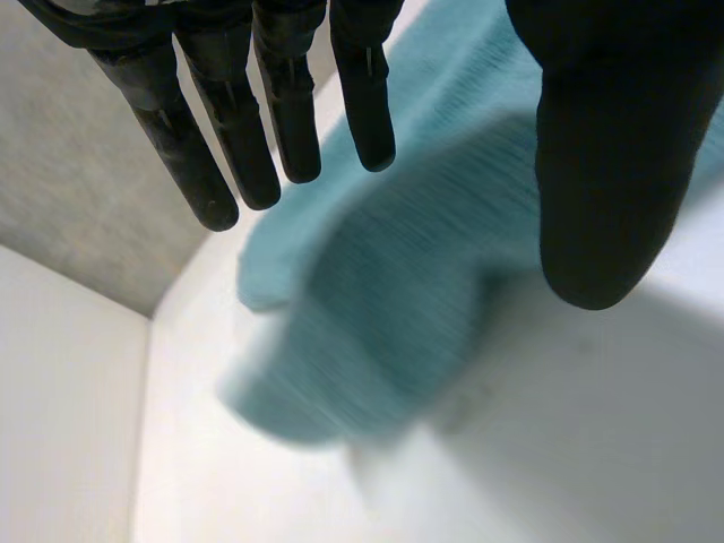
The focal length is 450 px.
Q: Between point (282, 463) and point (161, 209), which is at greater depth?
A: Point (161, 209) is further.
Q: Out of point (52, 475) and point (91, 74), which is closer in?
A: Point (52, 475), I think.
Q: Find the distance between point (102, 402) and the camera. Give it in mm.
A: Somewhere near 448 millimetres.
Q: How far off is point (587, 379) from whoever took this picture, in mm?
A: I'd say 142 millimetres.
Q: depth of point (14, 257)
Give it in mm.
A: I'd say 566 millimetres.
